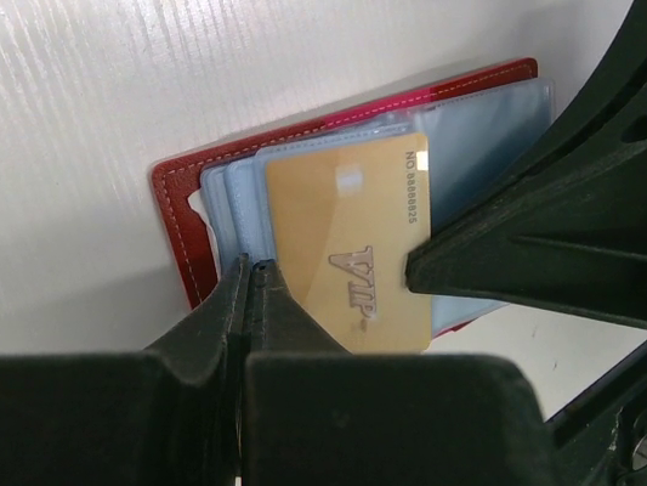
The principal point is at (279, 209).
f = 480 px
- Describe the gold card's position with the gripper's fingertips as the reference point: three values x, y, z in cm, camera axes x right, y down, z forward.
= (3.0, -2.0, 0.7)
